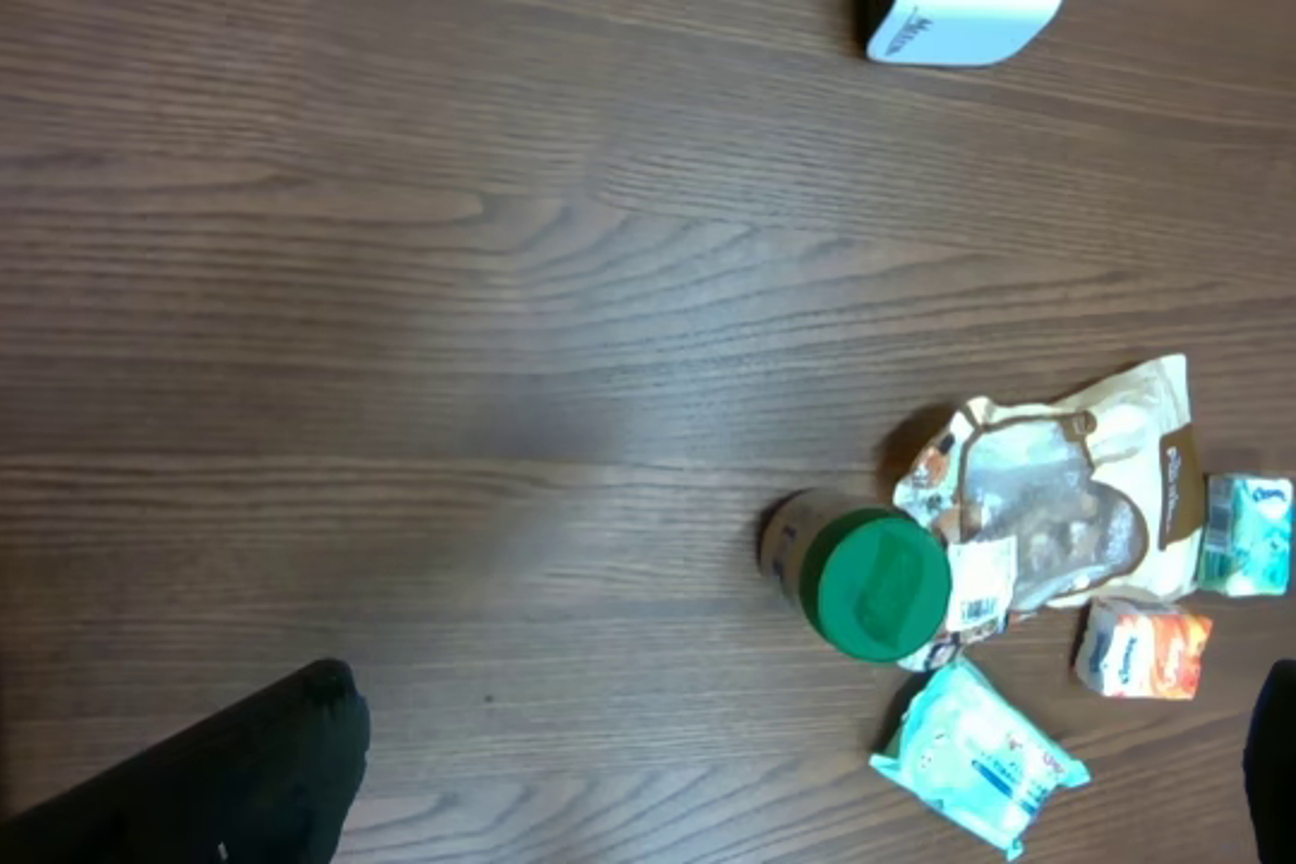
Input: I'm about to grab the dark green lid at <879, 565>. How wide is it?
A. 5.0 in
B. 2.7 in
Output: B
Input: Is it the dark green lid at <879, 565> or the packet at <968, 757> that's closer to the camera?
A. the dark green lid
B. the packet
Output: A
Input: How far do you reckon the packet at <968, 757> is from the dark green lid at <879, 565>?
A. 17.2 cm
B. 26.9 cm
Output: A
